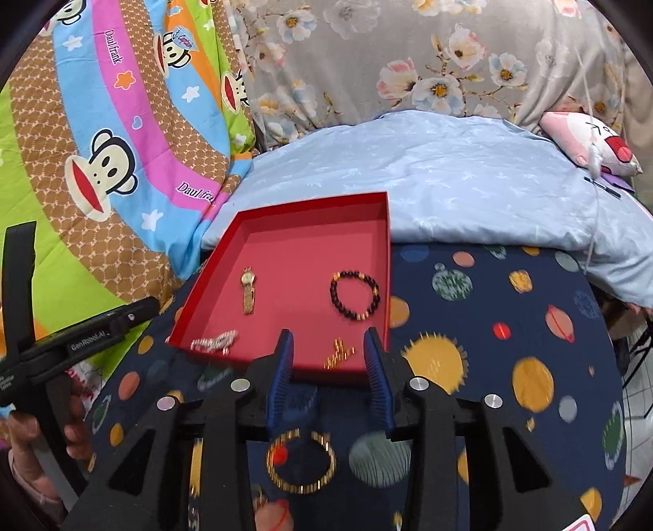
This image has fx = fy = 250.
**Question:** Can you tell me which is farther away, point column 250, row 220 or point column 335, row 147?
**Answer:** Of the two, point column 250, row 220 and point column 335, row 147, the farther is point column 335, row 147.

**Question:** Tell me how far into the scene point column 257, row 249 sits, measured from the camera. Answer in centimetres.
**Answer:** Measured from the camera, point column 257, row 249 is 38.7cm away.

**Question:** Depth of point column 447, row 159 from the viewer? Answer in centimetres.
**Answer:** The camera depth at point column 447, row 159 is 53.3cm.

